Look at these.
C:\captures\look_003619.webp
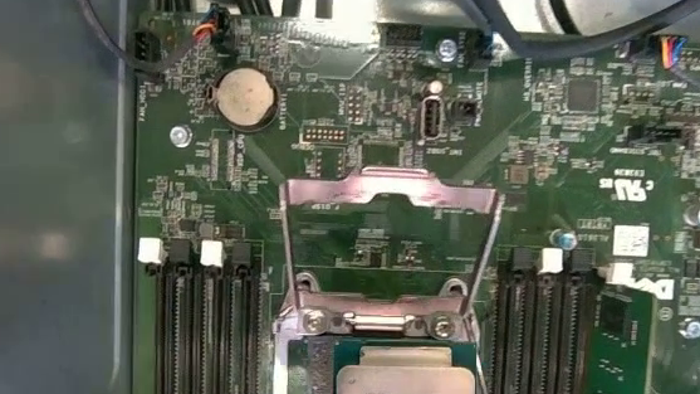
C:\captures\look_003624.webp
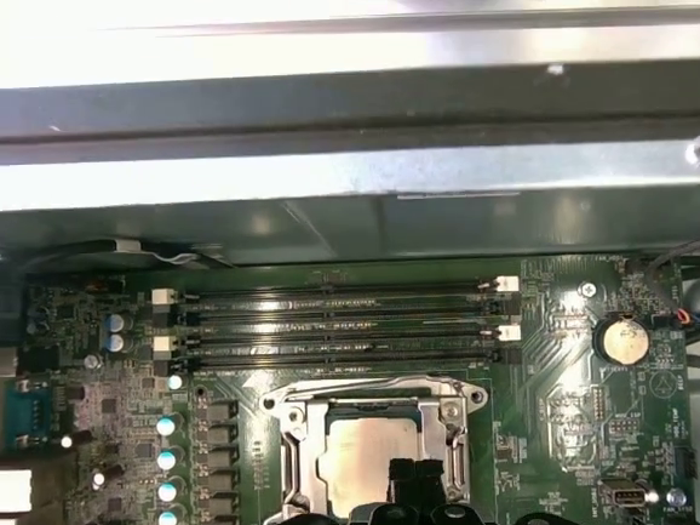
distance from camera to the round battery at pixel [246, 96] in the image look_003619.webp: 6.8 inches.
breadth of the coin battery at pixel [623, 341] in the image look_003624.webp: 0.9 inches.
